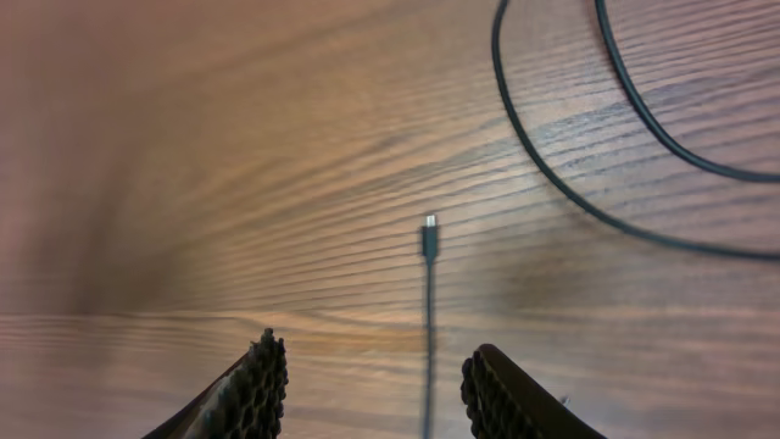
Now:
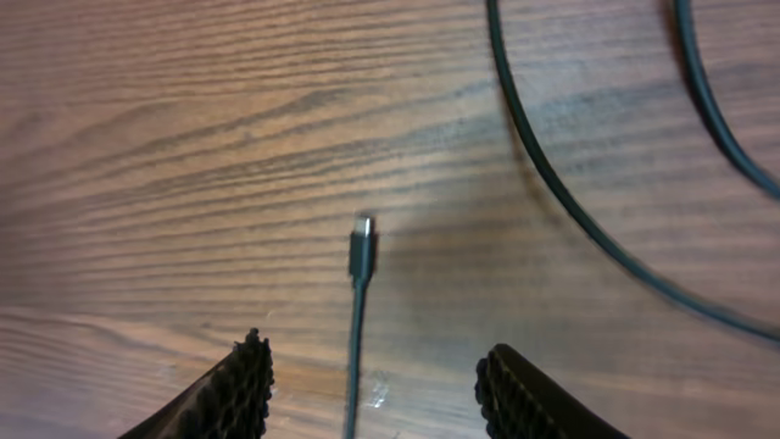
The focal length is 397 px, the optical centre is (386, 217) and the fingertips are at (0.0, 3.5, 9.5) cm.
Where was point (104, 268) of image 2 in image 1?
[245, 275]
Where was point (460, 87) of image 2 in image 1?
[483, 122]
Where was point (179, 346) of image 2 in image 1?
[301, 326]
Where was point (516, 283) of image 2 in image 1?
[538, 248]
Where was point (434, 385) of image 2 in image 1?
[490, 331]
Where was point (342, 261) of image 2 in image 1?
[414, 249]
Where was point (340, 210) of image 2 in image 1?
[411, 213]
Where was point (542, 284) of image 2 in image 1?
[557, 247]
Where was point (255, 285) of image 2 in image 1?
[355, 273]
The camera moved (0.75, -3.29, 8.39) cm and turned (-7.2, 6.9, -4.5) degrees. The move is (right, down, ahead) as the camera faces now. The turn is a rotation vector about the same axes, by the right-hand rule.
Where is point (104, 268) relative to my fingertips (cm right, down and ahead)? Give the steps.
Same point in image 1: (245, 275)
Lens distortion: small
Without the rotation = (245, 275) rotated by (7.2, -6.9, 4.5) degrees = (188, 213)
Disparity in x = 188 - 104 = 84 px
Pixels from centre = 188 - 386 = -198 px
Depth = (focal length * move right - pixels from centre * move ahead) / disparity = (397 * 0.75 - (-198) * 8.39) / 84 = (297.75 - (-1661.22)) / 84 = 1958.97 / 84 = 23.3 cm
Right of the camera ≈ -16.8 cm
Down from the camera ≈ 3.1 cm
Offset = (right, down, depth) - fingertips = (-16.8, 3.1, 23.3) - (0.0, 3.5, 9.5) = (-16.8, -0.4, 13.8) cm
Is that point where the fingertips would close? no
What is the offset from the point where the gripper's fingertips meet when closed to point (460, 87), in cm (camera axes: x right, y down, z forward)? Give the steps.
Same point in image 1: (483, 122)
Lens distortion: small, but there's too little parallax to triangulate reliably
Estimated depth ≈ 16.5 cm
Right of the camera = (x - centre x) * depth / focal length = (460 - 386) * 16.5 / 397 = 3.1 cm
Down from the camera = (y - centre y) * depth / focal length = (87 - 217) * 16.5 / 397 = -5.4 cm
Offset = (right, down, depth) - fingertips = (3.1, -5.4, 16.5) - (0.0, 3.5, 9.5) = (3.1, -8.9, 7.0) cm
Is that point where the fingertips would close? no
